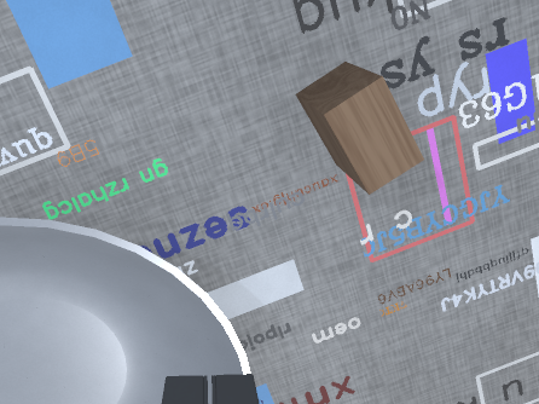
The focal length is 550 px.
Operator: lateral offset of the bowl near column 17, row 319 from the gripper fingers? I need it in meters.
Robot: 0.081 meters to the left.
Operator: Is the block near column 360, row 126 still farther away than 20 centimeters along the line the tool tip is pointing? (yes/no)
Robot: No.
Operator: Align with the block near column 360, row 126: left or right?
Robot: Right.
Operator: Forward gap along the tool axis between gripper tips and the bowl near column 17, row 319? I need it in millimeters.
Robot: About 102 millimeters.
